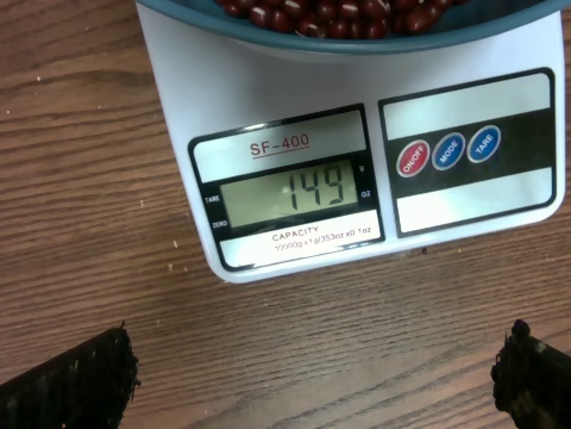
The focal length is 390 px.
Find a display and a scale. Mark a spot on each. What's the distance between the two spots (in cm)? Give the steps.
Display: pixel (301, 191), depth ≈ 15.4 cm
Scale: pixel (356, 159), depth ≈ 15.1 cm
Offset across the image ≈ 2.5 cm
Depth offset = 15.4 - 15.1 = 0.3 cm
Distance = √(offset across the image² + depth offset²) = √(2.5² + 0.3²) = 2.5 cm
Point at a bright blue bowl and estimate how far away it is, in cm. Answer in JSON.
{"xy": [464, 17], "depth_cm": 10.2}
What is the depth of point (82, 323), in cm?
17.7
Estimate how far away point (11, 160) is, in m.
0.16
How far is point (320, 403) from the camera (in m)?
0.19
